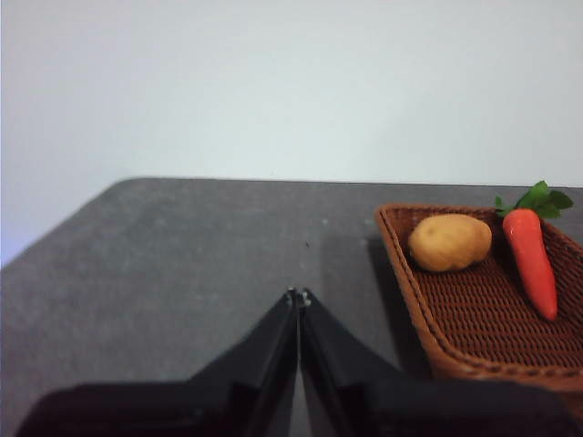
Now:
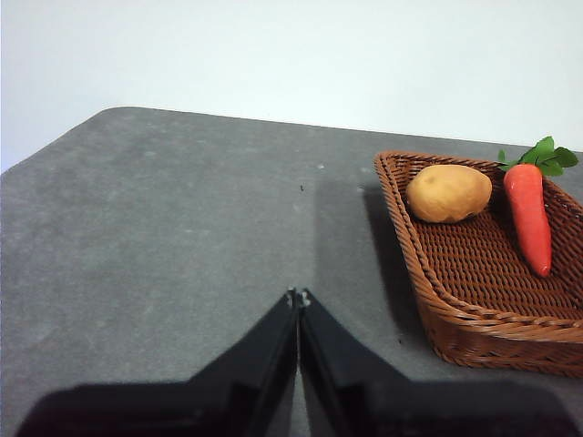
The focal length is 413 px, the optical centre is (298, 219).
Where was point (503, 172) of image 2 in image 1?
[501, 218]
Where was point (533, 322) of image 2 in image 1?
[539, 373]
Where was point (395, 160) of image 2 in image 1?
[395, 213]
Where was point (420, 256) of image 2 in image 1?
[423, 310]
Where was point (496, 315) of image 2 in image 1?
[501, 368]
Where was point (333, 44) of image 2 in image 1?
[328, 106]
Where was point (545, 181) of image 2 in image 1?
[543, 224]
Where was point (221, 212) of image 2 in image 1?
[230, 275]
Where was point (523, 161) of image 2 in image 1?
[519, 206]
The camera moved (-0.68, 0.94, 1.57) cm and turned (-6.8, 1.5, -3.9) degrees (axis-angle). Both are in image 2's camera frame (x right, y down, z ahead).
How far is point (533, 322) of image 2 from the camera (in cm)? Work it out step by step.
In image 1: (539, 373)
Lens distortion: small
Corrected for the turn = (539, 373) rotated by (6.8, -1.5, 3.9) degrees = (507, 332)
Parallax in x = 507 − 533 = -26 px
Pixels from centre = 507 − 298 = 209 px
Depth = (focal length × move right − pixels from centre × move ahead) ÷ parallax = (413 × (-0.68) − 209 × 1.57) ÷ (-26) = (-280.84 − 328.13) ÷ (-26) = -608.97 ÷ (-26) = 23.4 cm
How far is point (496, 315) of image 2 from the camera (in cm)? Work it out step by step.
In image 1: (501, 368)
Lens distortion: small
Corrected for the turn = (501, 368) rotated by (6.8, -1.5, 3.9) degrees = (472, 326)
Parallax in x = 472 − 496 = -24 px
Pixels from centre = 472 − 298 = 174 px
Depth = (focal length × move right − pixels from centre × move ahead) ÷ parallax = (413 × (-0.68) − 174 × 1.57) ÷ (-24) = (-280.84 − 273.18) ÷ (-24) = -554.02 ÷ (-24) = 23.1 cm
